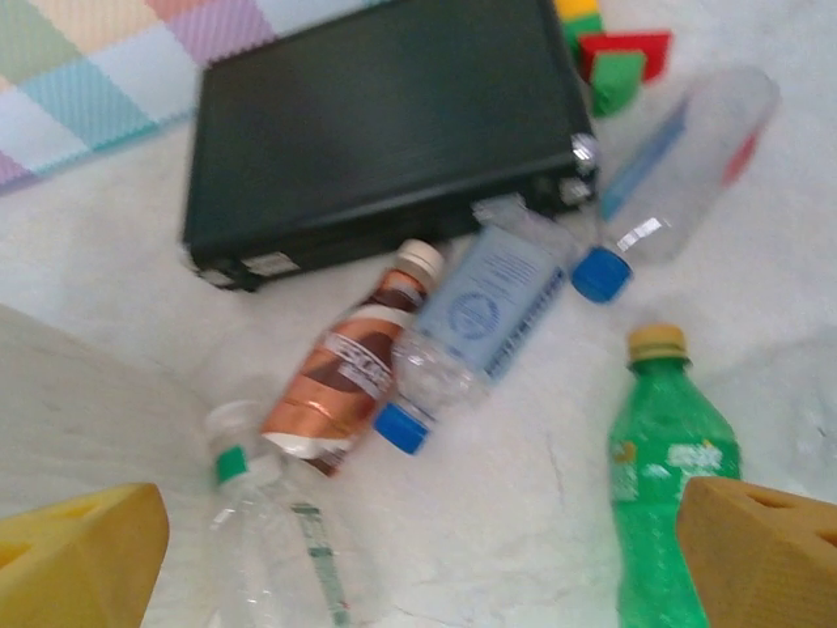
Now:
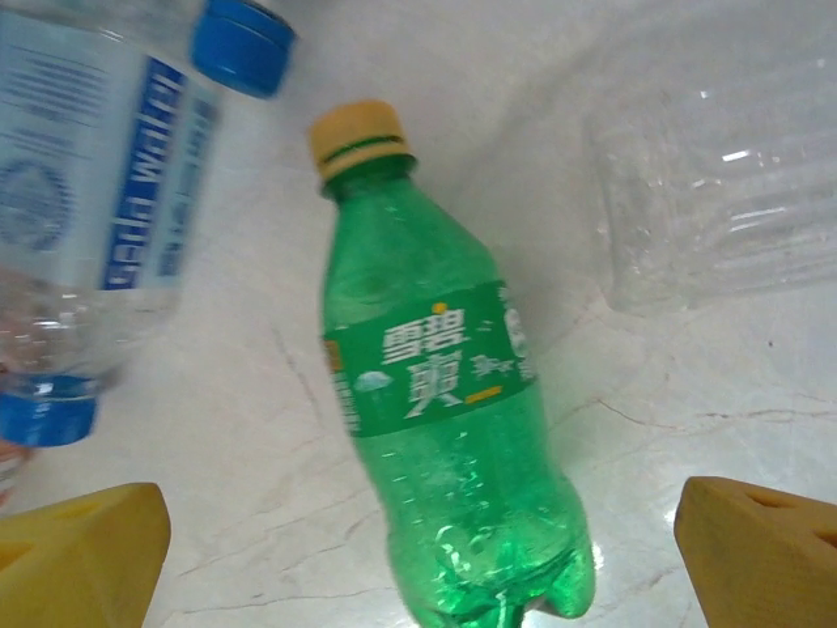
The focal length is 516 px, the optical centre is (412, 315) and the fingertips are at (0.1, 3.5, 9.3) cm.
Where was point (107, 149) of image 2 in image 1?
[522, 302]
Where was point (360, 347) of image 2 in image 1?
[651, 449]
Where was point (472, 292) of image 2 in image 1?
[727, 444]
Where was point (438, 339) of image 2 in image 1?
[704, 461]
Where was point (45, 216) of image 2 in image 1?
[480, 324]
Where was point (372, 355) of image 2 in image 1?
[659, 456]
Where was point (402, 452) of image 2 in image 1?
[665, 519]
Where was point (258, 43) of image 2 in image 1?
[614, 276]
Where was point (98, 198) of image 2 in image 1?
[508, 324]
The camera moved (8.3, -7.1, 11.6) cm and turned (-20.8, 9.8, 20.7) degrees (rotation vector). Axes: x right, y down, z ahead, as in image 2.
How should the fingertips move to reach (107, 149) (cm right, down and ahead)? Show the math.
Match in image 1: (522, 302)
Lens distortion: small
Without the rotation = (522, 302) rotated by (20.8, -9.8, -20.7) degrees = (391, 84)
Parallax in x = 391 - 107 = 284 px
Pixels from centre = 391 - 412 = -21 px
Depth = (focal length · move right - pixels from centre · move ahead) / parallax = (516 · 8.3 - (-21) · 11.6) / 284 = (4282.8 - (-243.6)) / 284 = 4526.4 / 284 = 15.9 cm
Right of the camera = (x - centre x) · depth / focal length = (107 - 412) · 15.9 / 516 = -9.4 cm
Down from the camera = (y - centre y) · depth / focal length = (149 - 315) · 15.9 / 516 = -5.1 cm
From the fingertips = (right, down, depth) - fingertips = (-9.4, -5.1, 15.9) - (0.1, 3.5, 9.3) = (-9.5, -8.6, 6.6) cm
Would the fingertips close on that exact spot? no
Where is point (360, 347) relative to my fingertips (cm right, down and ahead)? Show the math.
Match in image 1: (651, 449)
Lens distortion: small
Without the rotation = (651, 449) rotated by (20.8, -9.8, -20.7) degrees = (548, 188)
Parallax in x = 548 - 360 = 188 px
Pixels from centre = 548 - 412 = 136 px
Depth = (focal length · move right - pixels from centre · move ahead) / parallax = (516 · 8.3 - 136 · 11.6) / 188 = (4282.8 - 1577.6) / 188 = 2705.2 / 188 = 14.4 cm
Right of the camera = (x - centre x) · depth / focal length = (360 - 412) · 14.4 / 516 = -1.5 cm
Down from the camera = (y - centre y) · depth / focal length = (347 - 315) · 14.4 / 516 = 0.9 cm
From the fingertips = (right, down, depth) - fingertips = (-1.5, 0.9, 14.4) - (0.1, 3.5, 9.3) = (-1.6, -2.6, 5.1) cm
Would the fingertips close on that exact spot? no
